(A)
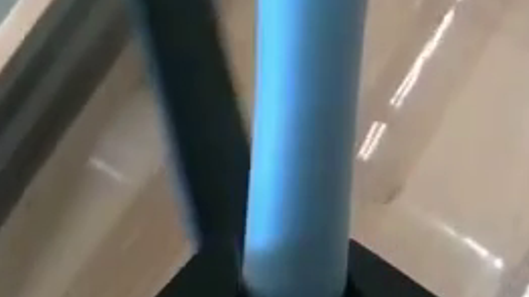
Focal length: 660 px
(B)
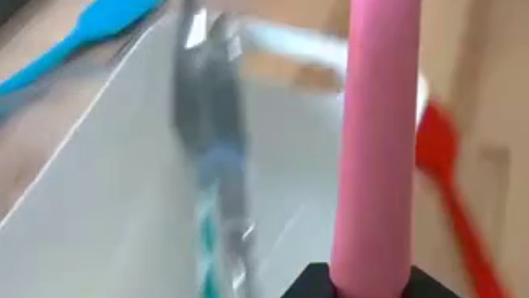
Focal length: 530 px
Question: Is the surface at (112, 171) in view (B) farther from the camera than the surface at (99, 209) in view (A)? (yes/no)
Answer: Yes.

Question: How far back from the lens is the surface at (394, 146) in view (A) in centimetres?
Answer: 19.7

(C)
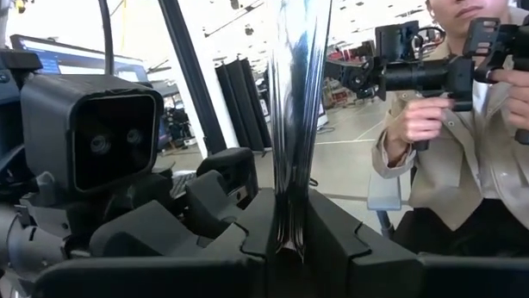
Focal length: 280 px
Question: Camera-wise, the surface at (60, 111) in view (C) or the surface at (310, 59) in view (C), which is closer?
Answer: surface at (310, 59) in view (C)

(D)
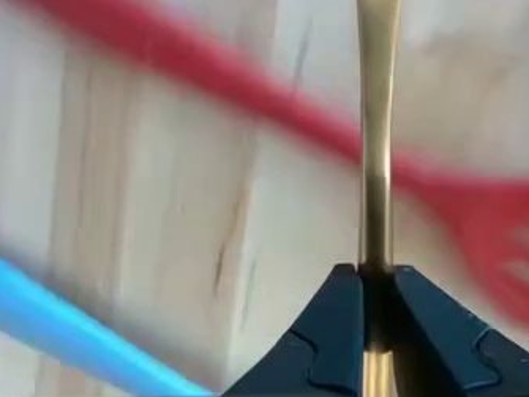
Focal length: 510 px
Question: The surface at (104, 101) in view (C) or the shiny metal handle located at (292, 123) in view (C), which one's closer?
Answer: shiny metal handle located at (292, 123) in view (C)

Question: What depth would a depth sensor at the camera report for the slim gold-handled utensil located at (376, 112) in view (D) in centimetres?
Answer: 9.6

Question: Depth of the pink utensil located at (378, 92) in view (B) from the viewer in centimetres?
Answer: 9.1

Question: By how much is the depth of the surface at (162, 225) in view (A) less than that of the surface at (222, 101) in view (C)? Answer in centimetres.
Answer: 444.8

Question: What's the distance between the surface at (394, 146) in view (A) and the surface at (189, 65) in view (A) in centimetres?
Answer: 8.2

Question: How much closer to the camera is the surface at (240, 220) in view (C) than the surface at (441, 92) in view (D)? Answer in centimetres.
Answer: 10.9

